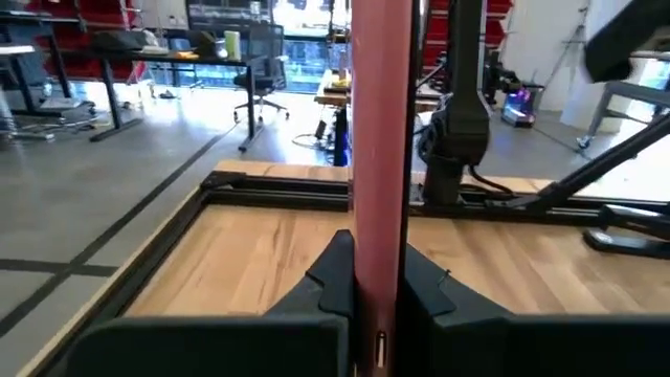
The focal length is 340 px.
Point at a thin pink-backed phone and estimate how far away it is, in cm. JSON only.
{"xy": [379, 157], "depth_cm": 6.6}
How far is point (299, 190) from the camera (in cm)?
55.5
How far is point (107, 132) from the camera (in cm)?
318.1
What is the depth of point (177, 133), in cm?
338.1
